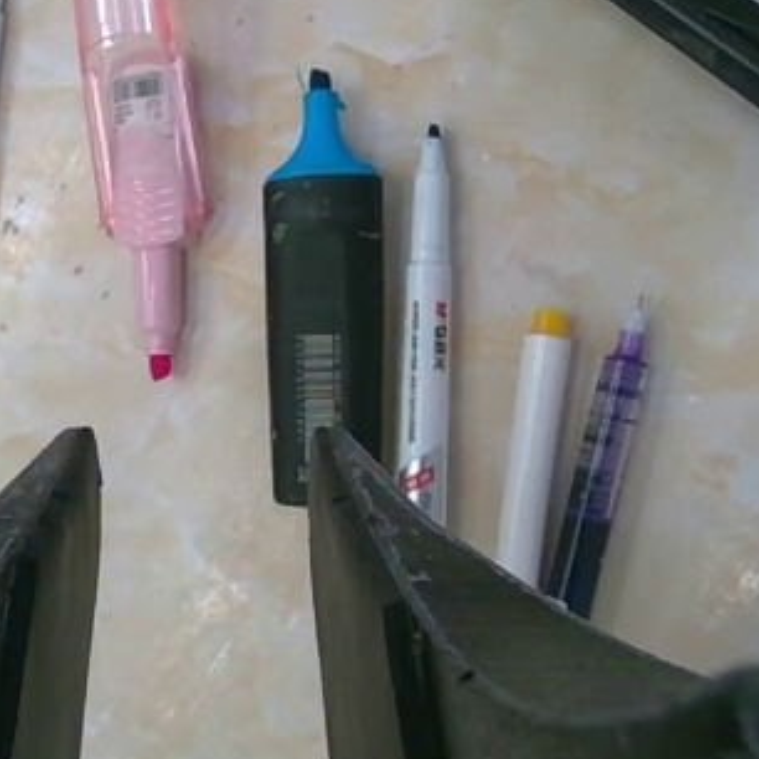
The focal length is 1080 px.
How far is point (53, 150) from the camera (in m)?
0.28
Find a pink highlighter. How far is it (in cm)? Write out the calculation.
Pixel: (135, 70)
Opposite edges: (91, 136), (193, 120)
Size in pixels = √((193 − 91)² + (136 − 120)²) = 103 px
Real size ≈ 2.6 cm
Depth = focal length × real size ÷ size in pixels = 1080 × 2.6 ÷ 103 = 27.3 cm
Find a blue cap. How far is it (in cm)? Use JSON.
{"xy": [323, 157], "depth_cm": 24.3}
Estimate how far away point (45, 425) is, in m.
0.27
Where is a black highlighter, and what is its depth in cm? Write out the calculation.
Pixel: (323, 251)
Opposite edges: (265, 288), (382, 286)
Size in pixels = √((382 − 265)² + (288 − 286)²) = 117 px
Real size ≈ 2.6 cm
Depth = focal length × real size ÷ size in pixels = 1080 × 2.6 ÷ 117 = 24.0 cm
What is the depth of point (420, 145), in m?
0.25
